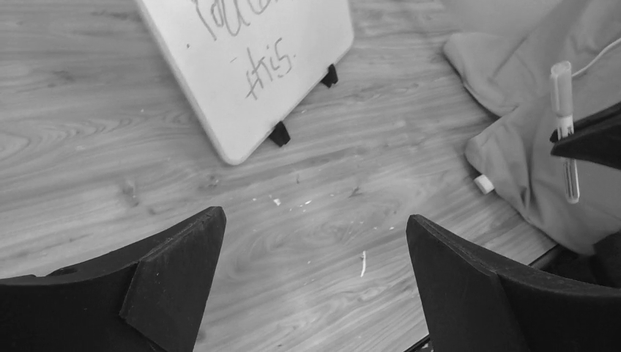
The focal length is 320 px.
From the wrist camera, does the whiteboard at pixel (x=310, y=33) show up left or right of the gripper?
left
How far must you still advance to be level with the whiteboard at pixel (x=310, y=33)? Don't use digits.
thirty-six centimetres
